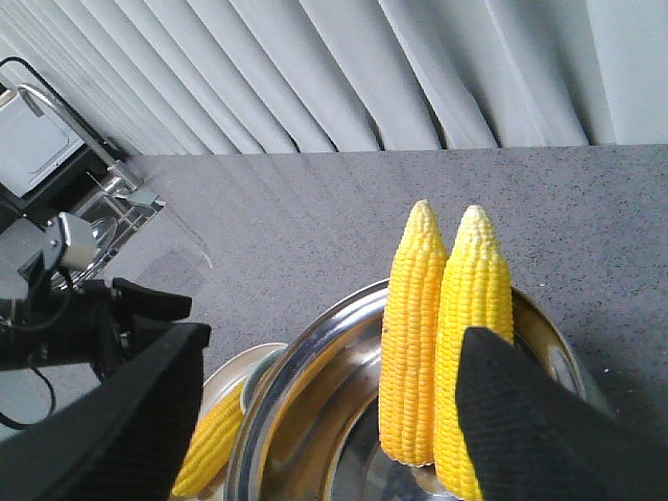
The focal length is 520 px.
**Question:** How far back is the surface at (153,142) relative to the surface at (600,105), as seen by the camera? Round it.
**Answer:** ~103 centimeters.

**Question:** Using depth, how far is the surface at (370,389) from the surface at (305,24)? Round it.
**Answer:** ~55 centimeters.

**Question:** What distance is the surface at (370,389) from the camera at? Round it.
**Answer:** ~42 centimeters.

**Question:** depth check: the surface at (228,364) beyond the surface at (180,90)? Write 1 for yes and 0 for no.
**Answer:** 0

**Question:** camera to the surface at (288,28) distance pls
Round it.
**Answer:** ~77 centimeters.

